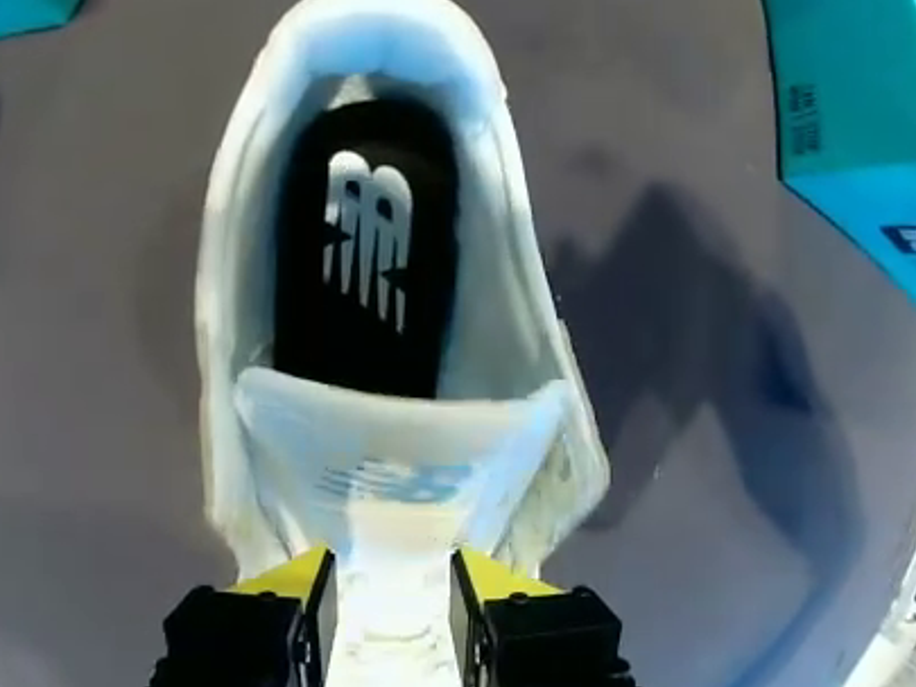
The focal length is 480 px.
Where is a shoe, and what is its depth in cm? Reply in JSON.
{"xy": [396, 416], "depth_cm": 10.8}
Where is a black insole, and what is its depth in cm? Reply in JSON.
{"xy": [367, 254], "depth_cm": 15.1}
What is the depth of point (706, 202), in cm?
20.5
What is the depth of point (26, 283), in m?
0.171
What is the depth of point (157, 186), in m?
0.174
